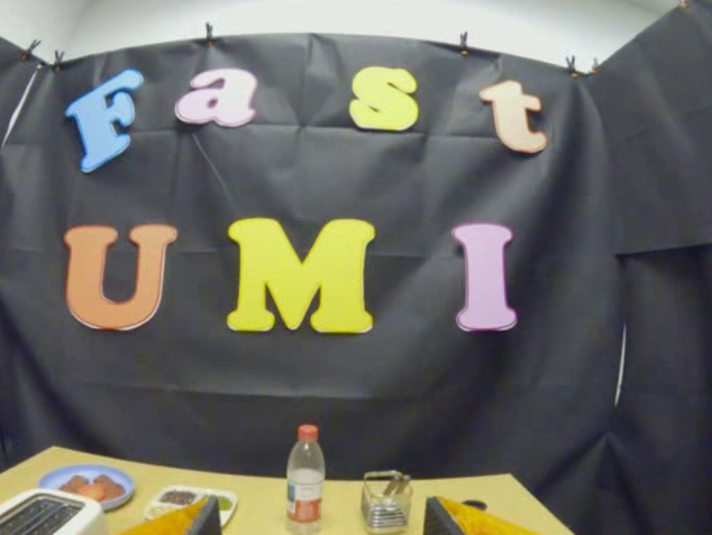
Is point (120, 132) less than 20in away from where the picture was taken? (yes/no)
no
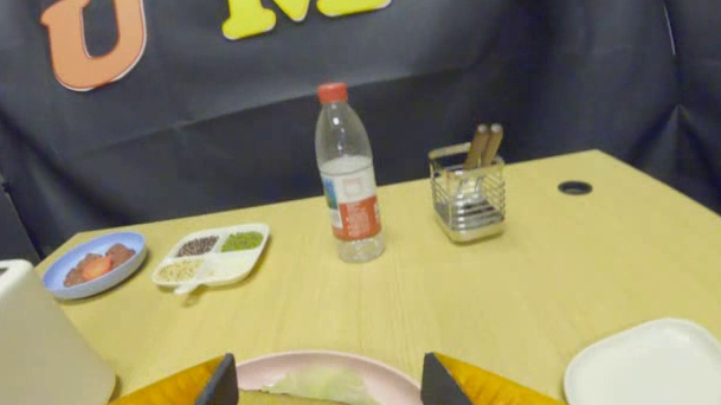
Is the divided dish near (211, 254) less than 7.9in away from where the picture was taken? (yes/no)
no
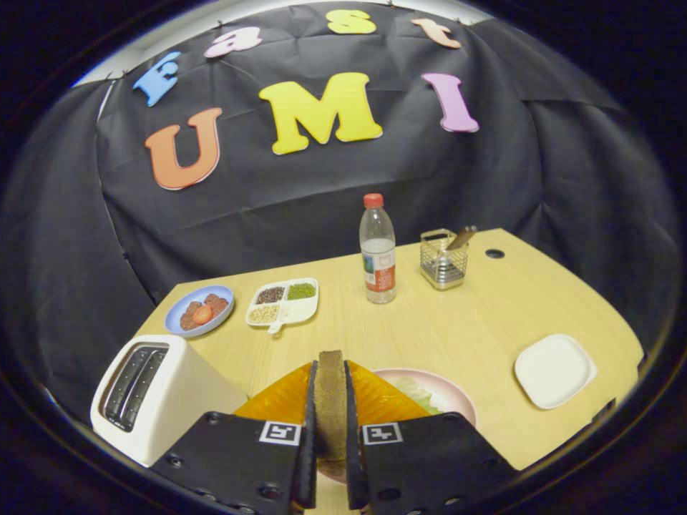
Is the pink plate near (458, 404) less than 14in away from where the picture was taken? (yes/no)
yes
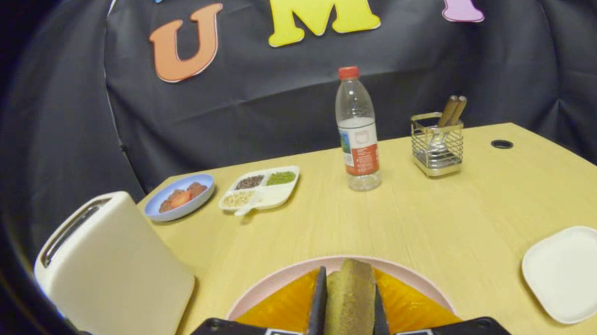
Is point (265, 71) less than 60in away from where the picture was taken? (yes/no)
yes
